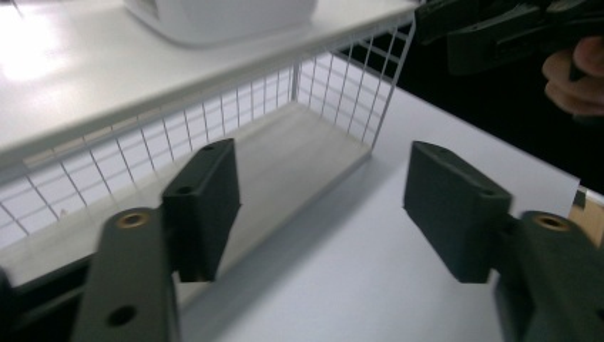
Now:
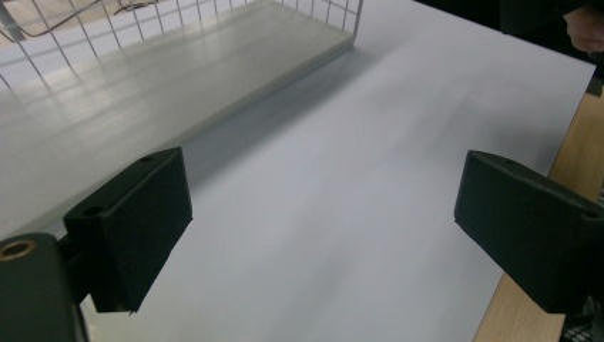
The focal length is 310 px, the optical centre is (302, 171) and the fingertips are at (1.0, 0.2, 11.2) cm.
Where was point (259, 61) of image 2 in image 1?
[293, 178]
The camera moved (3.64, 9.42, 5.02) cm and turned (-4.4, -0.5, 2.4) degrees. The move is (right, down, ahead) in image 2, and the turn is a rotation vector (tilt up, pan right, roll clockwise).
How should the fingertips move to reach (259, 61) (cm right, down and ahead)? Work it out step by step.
In image 1: (293, 178)
Lens distortion: small
Without the rotation = (293, 178) rotated by (4.4, 0.5, -2.4) degrees = (296, 154)
Shift in y = 154 - 61 = 93 px
Pixels from centre = 154 - 171 = -17 px
Depth = (focal length * move down - pixels from centre * move ahead) / shift = (310 * 9.42 - (-17) * 5.02) / 93 = (2920.2 - (-85.34)) / 93 = 3005.54 / 93 = 32.3 cm
Right of the camera = (x - centre x) * depth / focal length = (259 - 302) * 32.3 / 310 = -4.5 cm
Down from the camera = (y - centre y) * depth / focal length = (61 - 171) * 32.3 / 310 = -11.5 cm
From the fingertips = (right, down, depth) - fingertips = (-4.5, -11.5, 32.3) - (1.0, 0.2, 11.2) = (-5.5, -11.7, 21.1) cm
If I closed now, would that point be between the fingertips? no
